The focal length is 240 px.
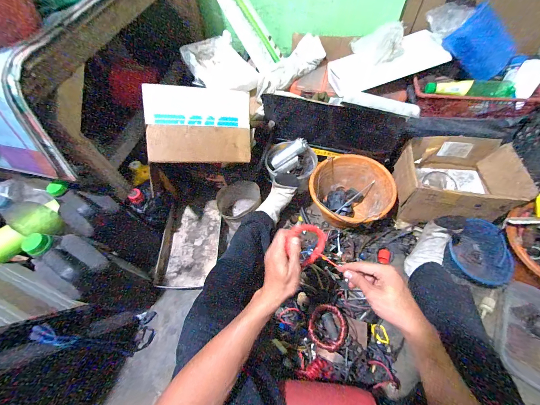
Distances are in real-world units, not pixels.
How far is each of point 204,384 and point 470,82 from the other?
961mm

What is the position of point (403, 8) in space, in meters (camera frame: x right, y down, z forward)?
(0.426, -0.619, 0.776)

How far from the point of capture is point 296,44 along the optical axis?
929mm

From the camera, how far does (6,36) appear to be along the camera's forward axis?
0.45m

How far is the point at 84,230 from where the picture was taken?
63.7 centimetres

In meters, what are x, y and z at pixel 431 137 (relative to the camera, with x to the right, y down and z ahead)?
(0.517, -0.207, 0.782)

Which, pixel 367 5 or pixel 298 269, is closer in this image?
pixel 298 269

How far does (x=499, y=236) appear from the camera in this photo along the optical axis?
0.73 m

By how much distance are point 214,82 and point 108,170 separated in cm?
44.5

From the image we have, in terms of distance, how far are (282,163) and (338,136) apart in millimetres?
211

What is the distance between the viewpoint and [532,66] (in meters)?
0.70

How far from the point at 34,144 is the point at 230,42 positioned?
70.4cm

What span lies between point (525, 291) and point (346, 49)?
3.017 feet

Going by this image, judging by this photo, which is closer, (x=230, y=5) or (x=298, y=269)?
(x=298, y=269)

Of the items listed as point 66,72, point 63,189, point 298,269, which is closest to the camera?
point 298,269

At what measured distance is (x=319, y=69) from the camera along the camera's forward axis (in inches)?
35.12

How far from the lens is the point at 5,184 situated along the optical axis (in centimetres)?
74.1

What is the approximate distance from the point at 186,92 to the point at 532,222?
3.188 ft

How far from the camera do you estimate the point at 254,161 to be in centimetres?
84.2

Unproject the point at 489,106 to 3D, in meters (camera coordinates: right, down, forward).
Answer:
(0.651, -0.285, 0.722)

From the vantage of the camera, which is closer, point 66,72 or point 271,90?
point 66,72

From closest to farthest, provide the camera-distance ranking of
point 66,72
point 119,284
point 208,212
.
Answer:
1. point 66,72
2. point 119,284
3. point 208,212

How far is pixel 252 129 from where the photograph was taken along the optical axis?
69.7 cm
